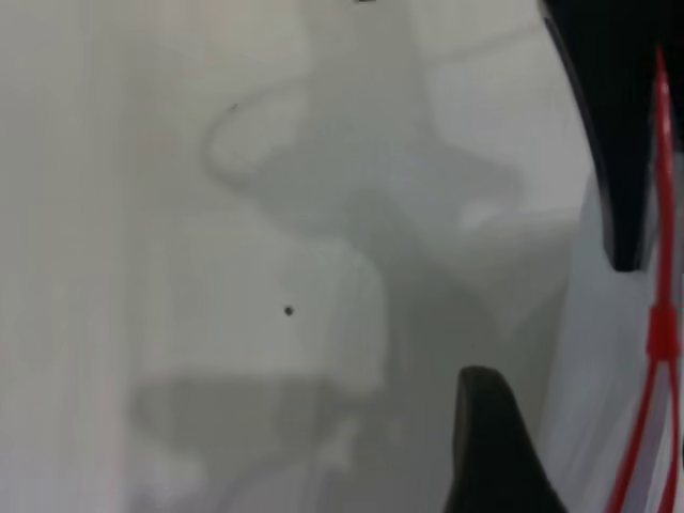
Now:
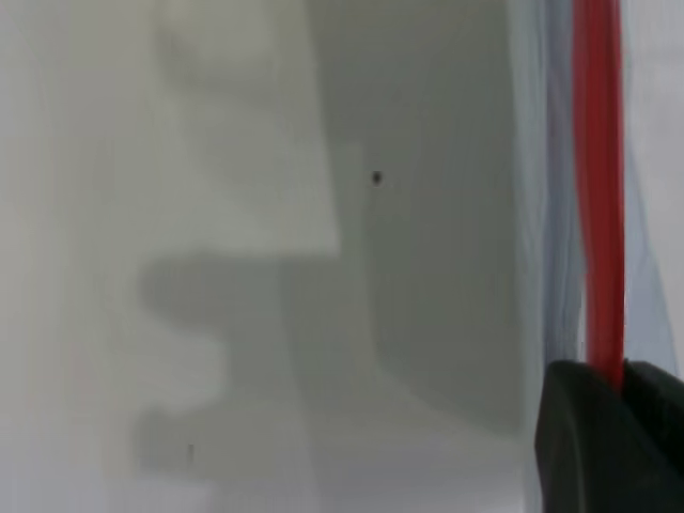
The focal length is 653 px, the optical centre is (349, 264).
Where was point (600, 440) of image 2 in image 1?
on the gripper
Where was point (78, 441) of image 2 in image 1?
out of view
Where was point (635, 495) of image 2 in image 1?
on the gripper
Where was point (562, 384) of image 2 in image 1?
on the gripper
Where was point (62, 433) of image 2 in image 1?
out of view
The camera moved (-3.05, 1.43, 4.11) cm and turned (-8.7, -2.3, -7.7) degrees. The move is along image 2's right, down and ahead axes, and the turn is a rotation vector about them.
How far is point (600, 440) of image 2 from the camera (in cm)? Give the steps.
Same point in image 1: it moves with the camera, so can't triangulate
Estimated depth ≈ 9.7 cm
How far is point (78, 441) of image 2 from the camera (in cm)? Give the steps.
Same point in image 1: out of view, so can't triangulate
Estimated depth ≈ 24.9 cm
